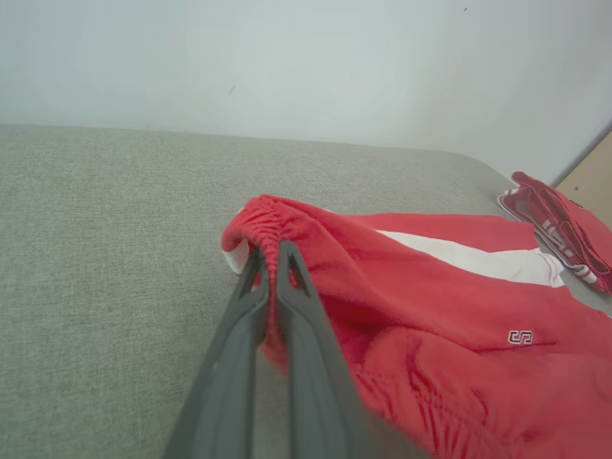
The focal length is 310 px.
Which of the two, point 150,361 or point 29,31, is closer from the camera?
point 150,361

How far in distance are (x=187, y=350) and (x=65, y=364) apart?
0.06 metres

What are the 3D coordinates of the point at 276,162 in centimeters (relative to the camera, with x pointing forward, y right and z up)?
(33.7, -3.2, 7.2)

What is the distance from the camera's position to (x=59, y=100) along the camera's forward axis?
0.38m

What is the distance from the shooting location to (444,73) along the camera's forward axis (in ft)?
2.13

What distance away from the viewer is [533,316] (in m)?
0.25

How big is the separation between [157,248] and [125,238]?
2.2cm

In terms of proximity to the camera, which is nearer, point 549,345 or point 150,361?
point 150,361

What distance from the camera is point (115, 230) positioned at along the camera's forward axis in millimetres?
189

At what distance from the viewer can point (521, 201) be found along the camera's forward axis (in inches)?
16.72

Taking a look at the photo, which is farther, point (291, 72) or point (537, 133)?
point (537, 133)

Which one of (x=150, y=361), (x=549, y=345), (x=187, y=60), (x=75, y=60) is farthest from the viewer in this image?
(x=187, y=60)

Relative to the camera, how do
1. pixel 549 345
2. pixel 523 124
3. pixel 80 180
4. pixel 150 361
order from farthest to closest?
pixel 523 124 > pixel 549 345 > pixel 80 180 > pixel 150 361

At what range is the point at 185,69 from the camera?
1.408ft

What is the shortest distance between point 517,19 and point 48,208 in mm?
835

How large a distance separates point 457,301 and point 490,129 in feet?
2.53

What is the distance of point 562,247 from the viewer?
0.39 m

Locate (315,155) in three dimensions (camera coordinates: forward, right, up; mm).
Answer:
(389, 11, 91)

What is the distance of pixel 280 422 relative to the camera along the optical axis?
14.8cm

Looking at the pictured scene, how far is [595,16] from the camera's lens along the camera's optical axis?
0.72 metres

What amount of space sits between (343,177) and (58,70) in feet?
1.26

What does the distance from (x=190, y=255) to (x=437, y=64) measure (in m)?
0.64

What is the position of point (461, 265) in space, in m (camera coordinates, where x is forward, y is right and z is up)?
(0.249, 0.119, -0.028)
